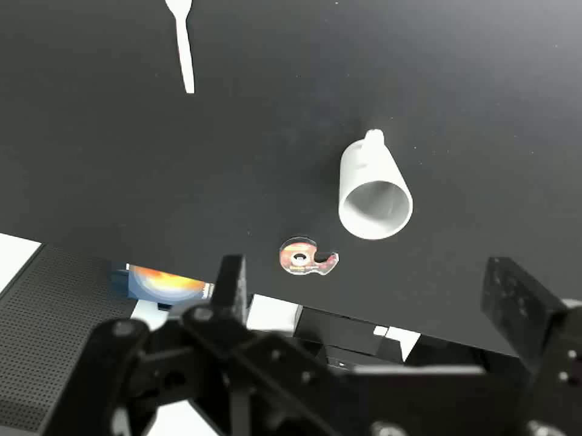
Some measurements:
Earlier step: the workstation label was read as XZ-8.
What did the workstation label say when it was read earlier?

The workstation label said XZ-8.

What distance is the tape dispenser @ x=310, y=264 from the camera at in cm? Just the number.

72.2

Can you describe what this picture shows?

A view past dark gripper parts shows a white cup, a small tape dispenser and part of a white plastic utensil lying on a dark surface.

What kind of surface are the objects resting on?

A plain black tabletop

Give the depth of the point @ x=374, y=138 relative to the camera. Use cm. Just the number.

57.6

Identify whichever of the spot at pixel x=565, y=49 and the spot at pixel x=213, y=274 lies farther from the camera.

spot at pixel x=213, y=274

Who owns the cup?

Can't tell from the photo

